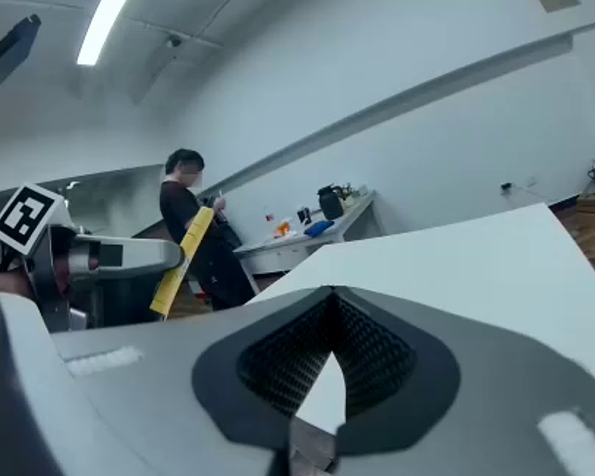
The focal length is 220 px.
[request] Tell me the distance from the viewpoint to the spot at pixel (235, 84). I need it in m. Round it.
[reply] That's 2.28 m.
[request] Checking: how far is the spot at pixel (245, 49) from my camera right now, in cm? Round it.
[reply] I'd say 201 cm.
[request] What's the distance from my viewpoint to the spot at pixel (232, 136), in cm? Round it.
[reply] The depth is 261 cm.
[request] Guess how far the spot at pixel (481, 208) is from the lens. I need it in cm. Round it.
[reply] 148 cm or so.
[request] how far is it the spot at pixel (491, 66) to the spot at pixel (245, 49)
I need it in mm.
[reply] Roughly 2579 mm in a straight line.
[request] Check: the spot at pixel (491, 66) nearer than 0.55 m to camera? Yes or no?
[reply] no
